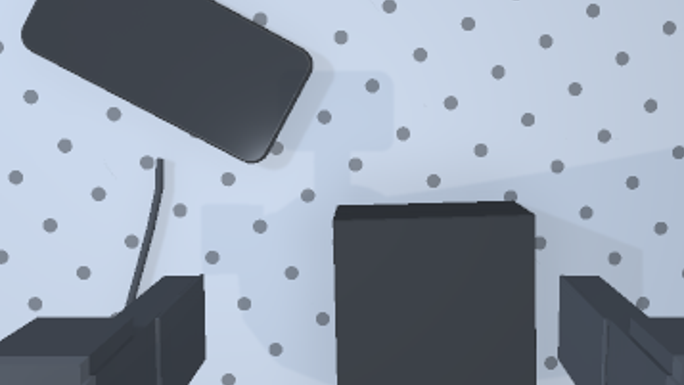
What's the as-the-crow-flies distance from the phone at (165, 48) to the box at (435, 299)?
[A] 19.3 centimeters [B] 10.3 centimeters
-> A
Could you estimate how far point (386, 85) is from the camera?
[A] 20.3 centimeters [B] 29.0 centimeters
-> B
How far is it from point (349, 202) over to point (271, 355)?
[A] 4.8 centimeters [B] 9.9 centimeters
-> B
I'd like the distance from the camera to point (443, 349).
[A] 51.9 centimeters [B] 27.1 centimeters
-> B
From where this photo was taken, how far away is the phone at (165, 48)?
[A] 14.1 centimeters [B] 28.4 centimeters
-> B
